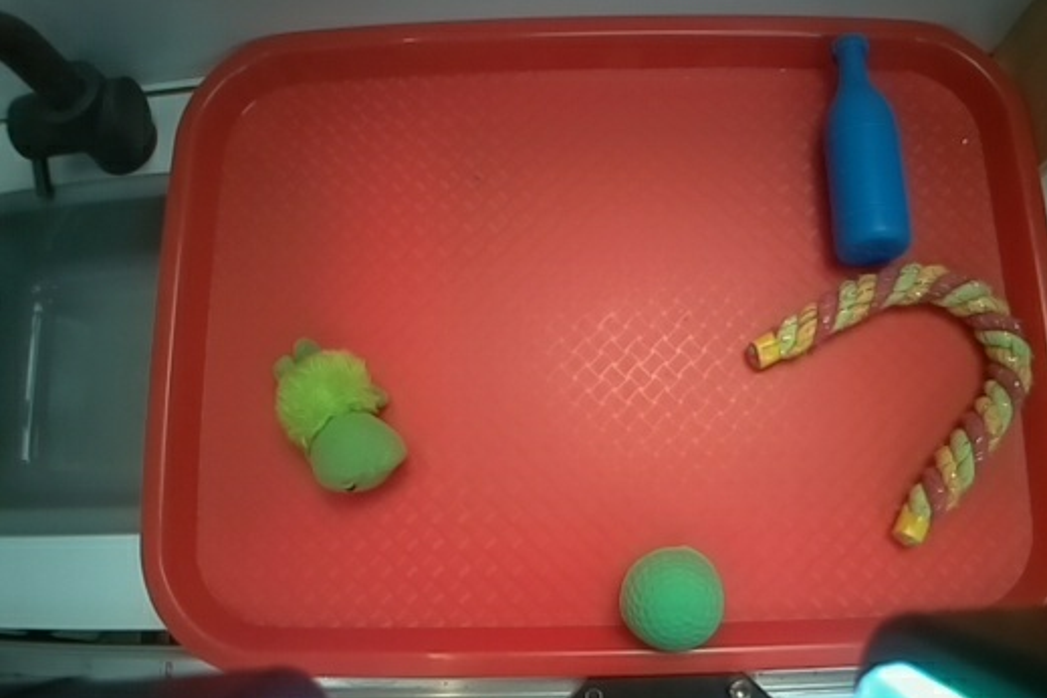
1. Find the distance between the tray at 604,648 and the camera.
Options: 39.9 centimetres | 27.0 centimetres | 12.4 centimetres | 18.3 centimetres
27.0 centimetres
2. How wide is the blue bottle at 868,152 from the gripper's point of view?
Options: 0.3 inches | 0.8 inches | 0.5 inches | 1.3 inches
1.3 inches
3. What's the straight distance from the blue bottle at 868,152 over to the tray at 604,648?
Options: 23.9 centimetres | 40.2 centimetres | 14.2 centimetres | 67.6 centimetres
23.9 centimetres
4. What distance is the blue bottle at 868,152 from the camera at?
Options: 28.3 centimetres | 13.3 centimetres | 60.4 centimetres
28.3 centimetres
